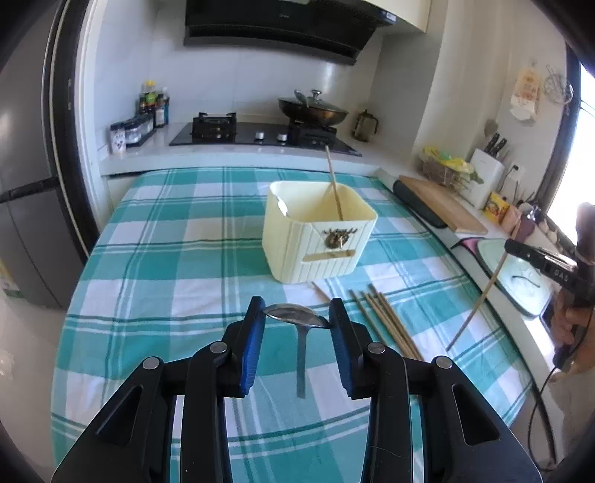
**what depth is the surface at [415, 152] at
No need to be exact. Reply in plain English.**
Relative to the camera, the surface at [415, 152] sits at a depth of 0.90 metres.

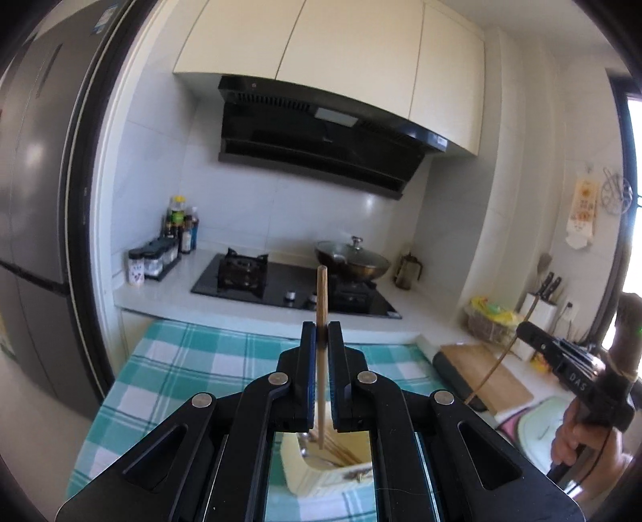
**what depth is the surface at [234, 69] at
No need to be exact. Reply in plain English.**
Relative to the camera, the surface at [234, 69] sits at a depth of 0.59 metres.

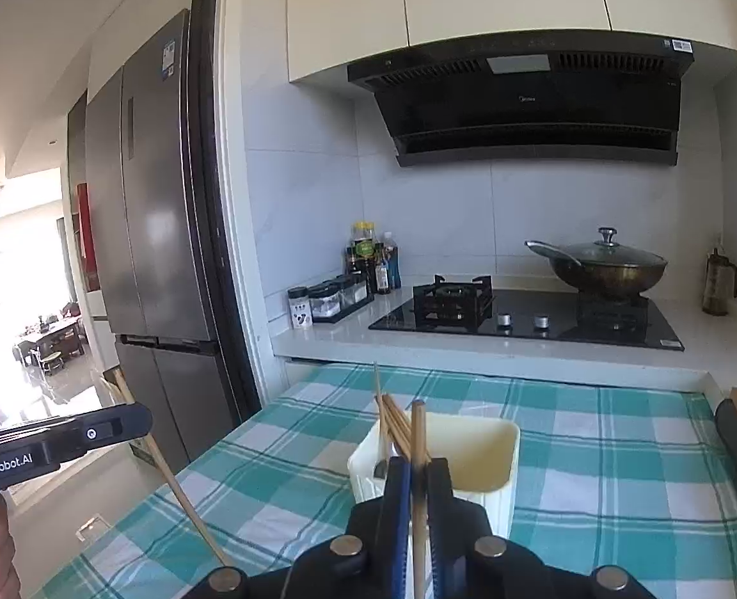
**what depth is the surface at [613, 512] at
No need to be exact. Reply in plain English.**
Relative to the camera, the surface at [613, 512] sits at a depth of 0.35 metres.

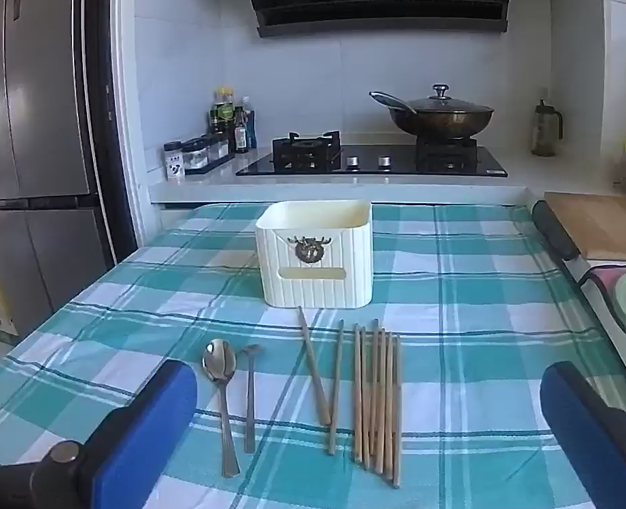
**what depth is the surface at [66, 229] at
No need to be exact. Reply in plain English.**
Relative to the camera, the surface at [66, 229] sits at a depth of 1.23 metres.

